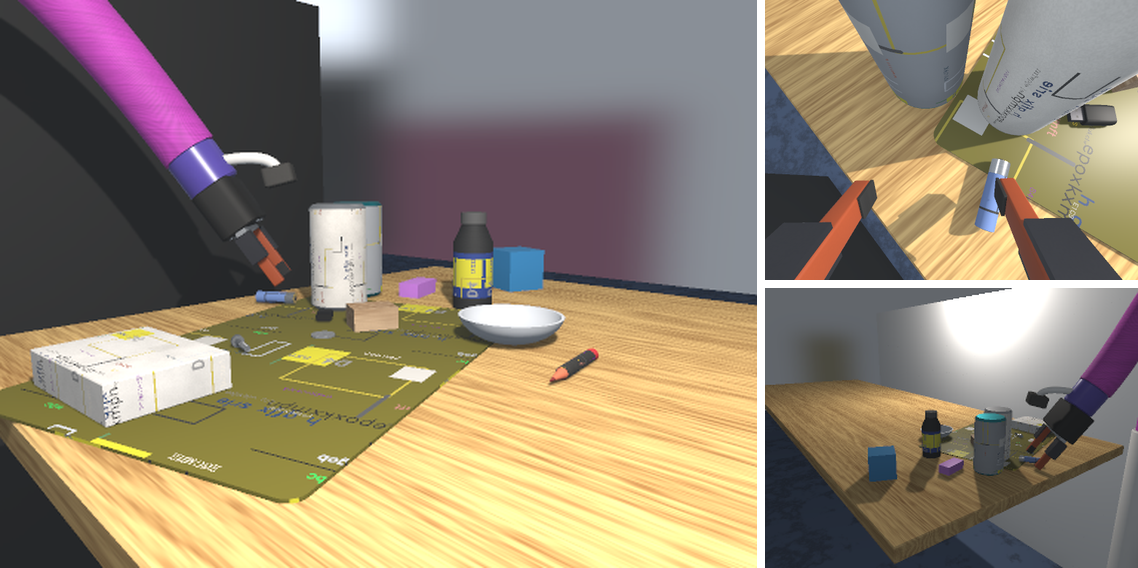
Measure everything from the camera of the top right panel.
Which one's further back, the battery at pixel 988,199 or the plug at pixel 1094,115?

The plug.

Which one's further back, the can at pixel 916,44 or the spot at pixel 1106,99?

The spot at pixel 1106,99.

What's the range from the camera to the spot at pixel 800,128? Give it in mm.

Roughly 840 mm.

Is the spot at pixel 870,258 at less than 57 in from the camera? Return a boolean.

True

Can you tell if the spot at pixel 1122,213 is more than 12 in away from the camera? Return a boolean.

False

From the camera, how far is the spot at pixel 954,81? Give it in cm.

Roughly 12.6 cm.

